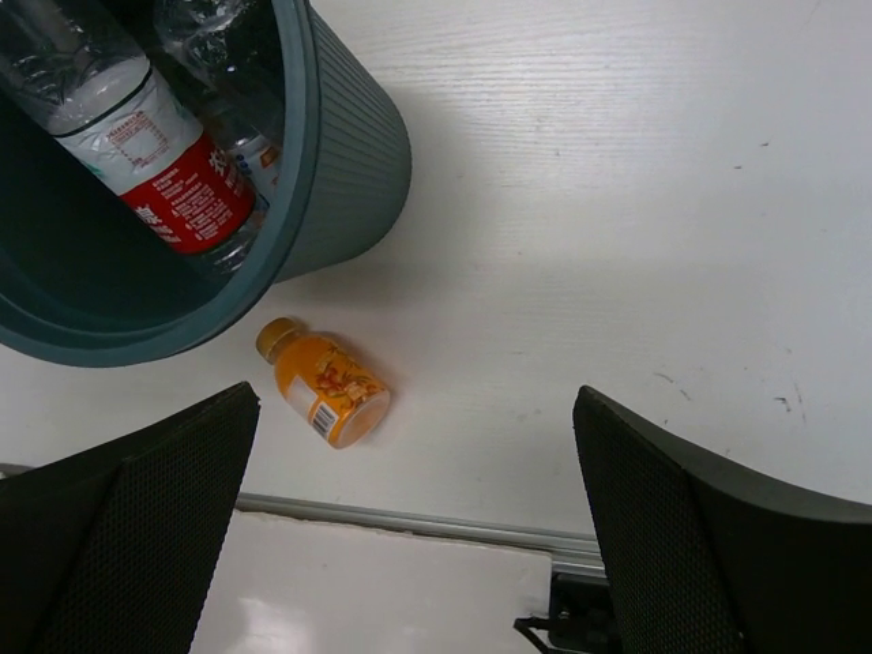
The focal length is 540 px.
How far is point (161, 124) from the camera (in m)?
0.274
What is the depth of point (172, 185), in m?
0.291
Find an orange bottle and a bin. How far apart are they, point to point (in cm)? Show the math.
Orange bottle: pixel (341, 398), depth ≈ 41.0 cm
Bin: pixel (96, 293), depth ≈ 29.3 cm
Difference across the image ≈ 13.6 cm
Depth difference = 41.0 − 29.3 = 11.7 cm
Straight-line distance = √(difference across the image² + depth difference²) = √(13.6² + 11.7²) = 17.9 cm
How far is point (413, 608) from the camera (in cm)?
50.5
